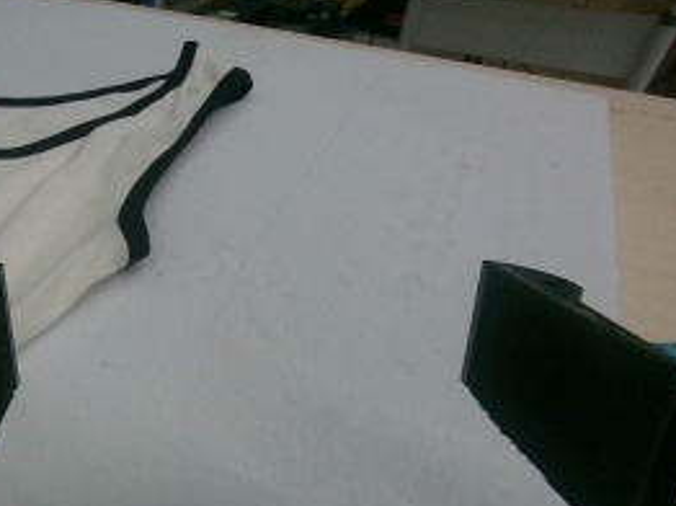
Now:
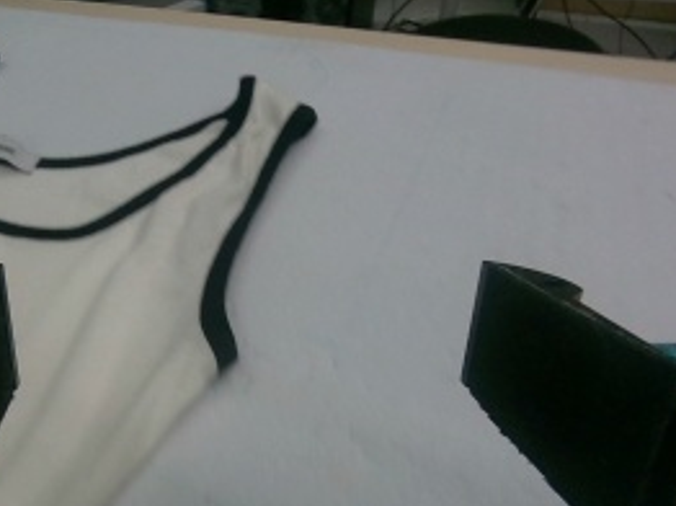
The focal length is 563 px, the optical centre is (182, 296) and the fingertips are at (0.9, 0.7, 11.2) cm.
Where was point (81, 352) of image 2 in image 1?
out of view
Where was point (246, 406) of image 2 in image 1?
[153, 296]
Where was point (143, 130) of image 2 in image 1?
[87, 83]
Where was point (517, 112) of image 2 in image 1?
[433, 98]
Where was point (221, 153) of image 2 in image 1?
[158, 101]
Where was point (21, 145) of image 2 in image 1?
out of view
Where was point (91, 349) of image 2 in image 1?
[10, 241]
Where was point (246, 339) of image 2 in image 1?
[160, 243]
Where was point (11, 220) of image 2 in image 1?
out of view
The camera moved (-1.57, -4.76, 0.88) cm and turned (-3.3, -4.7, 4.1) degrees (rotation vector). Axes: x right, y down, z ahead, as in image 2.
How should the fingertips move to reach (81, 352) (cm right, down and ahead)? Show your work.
In image 1: out of view, so can't triangulate
Depth ≈ 20.0 cm
Right of the camera = (x − centre x) × depth / focal length = (81 − 182) × 20.0 / 563 = -3.6 cm
Down from the camera = (y − centre y) × depth / focal length = (352 − 296) × 20.0 / 563 = 2.0 cm
Offset = (right, down, depth) − fingertips = (-3.6, 2.0, 20.0) − (0.9, 0.7, 11.2) = (-4.5, 1.3, 8.8) cm
Would closing now pinch that exact spot? no
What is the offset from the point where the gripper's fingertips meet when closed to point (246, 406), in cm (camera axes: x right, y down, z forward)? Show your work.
In image 1: (153, 296)
Lens distortion: small
With the camera's turn undone = (153, 296) rotated by (3.3, 4.7, -4.1) degrees = (198, 264)
Parallax in y = 264 − 406 = -142 px
Pixels from centre = 264 − 296 = -32 px
Depth = (focal length × move down − pixels from centre × move ahead) / parallax = (563 × (-4.76) − (-32) × 0.88) / (-142) = (-2679.88 − (-28.16)) / (-142) = -2651.72 / (-142) = 18.7 cm
Right of the camera = (x − centre x) × depth / focal length = (246 − 182) × 18.7 / 563 = 2.1 cm
Down from the camera = (y − centre y) × depth / focal length = (406 − 296) × 18.7 / 563 = 3.7 cm
Offset = (right, down, depth) − fingertips = (2.1, 3.7, 18.7) − (0.9, 0.7, 11.2) = (1.2, 3.0, 7.5) cm
Would closing now pinch that exact spot? no
